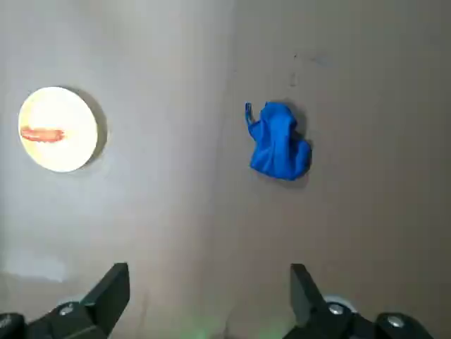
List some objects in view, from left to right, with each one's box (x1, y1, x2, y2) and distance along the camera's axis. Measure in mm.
- round yellow plate: [18, 87, 97, 172], 606 mm
- orange sausage: [20, 126, 65, 143], 584 mm
- blue cloth: [245, 102, 311, 181], 543 mm

